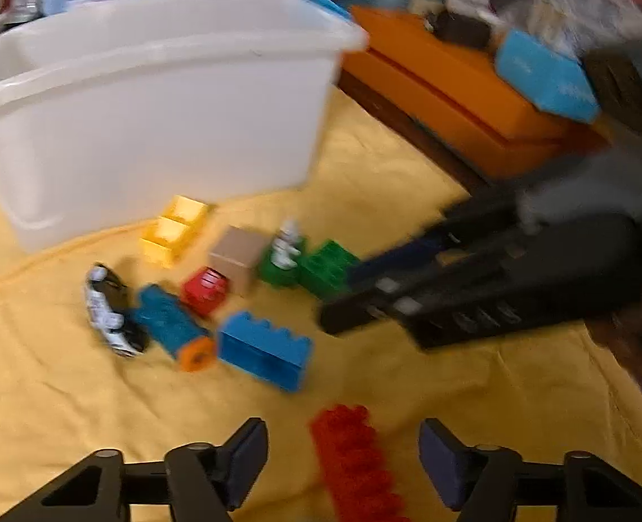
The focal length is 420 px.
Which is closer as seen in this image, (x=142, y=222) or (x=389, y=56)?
(x=142, y=222)

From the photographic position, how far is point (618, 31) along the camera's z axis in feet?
0.990

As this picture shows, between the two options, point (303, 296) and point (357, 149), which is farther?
point (357, 149)

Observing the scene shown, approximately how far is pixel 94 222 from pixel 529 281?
266mm

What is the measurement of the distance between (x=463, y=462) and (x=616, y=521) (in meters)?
0.045

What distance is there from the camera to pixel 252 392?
0.212 metres

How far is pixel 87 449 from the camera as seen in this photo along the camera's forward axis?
172 millimetres

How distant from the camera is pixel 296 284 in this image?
267 millimetres

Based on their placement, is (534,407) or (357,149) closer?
(534,407)

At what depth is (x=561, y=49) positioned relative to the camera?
34.4 cm

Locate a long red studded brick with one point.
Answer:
[363, 476]

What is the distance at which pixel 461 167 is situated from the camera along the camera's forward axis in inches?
16.95

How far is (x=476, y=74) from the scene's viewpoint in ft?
1.308

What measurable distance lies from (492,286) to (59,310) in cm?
24.0

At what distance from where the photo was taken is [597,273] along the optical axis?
9.9 cm

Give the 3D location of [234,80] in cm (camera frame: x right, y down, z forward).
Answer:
(-5.2, -11.1, 23.5)

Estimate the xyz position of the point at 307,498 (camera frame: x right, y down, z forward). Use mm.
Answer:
(-8, 111, 175)

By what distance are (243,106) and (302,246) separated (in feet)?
0.328
